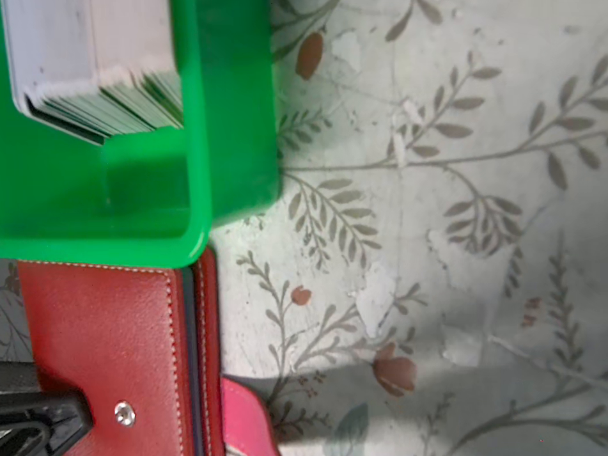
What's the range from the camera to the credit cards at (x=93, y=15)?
0.089 metres.
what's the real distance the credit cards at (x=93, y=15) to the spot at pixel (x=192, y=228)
0.043 metres.
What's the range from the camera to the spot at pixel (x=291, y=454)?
0.129 metres.
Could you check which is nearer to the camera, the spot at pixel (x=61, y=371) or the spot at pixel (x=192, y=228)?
The spot at pixel (x=192, y=228).
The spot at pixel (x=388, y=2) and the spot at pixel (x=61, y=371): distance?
0.154 metres.
